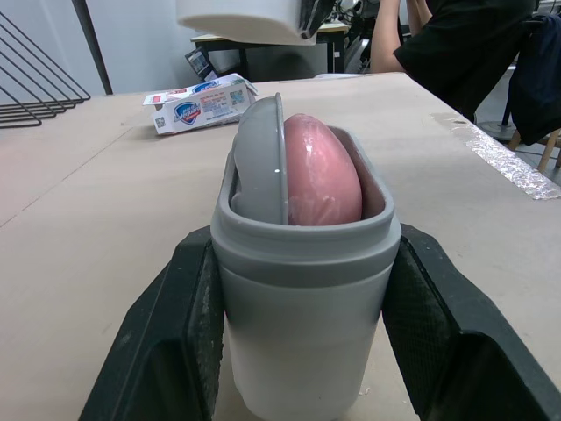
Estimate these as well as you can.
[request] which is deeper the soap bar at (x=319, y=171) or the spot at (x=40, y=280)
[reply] spot at (x=40, y=280)
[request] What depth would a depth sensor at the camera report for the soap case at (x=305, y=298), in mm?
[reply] 69
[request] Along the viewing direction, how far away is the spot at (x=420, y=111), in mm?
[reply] 409
